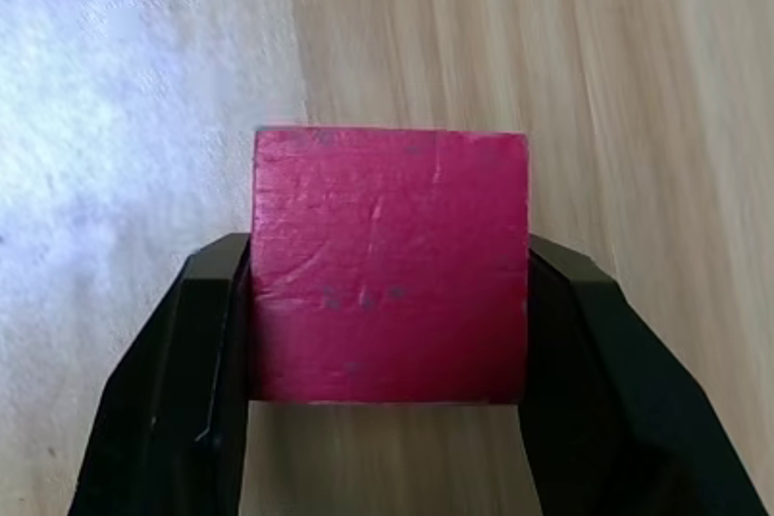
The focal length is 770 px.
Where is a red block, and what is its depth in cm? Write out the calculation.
Position in the image: (389, 262)
Opposite edges: (239, 263), (528, 269)
Apparent span = sqrt((528 - 239)^2 + (269 - 263)^2) = 289 px
Physical span ≈ 4.3 cm
Distance = focal length * physical span / apparent span = 770 * 4.3 / 289 = 11.5 cm
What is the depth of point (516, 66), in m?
0.160
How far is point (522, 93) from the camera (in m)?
0.160
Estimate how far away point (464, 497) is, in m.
0.150
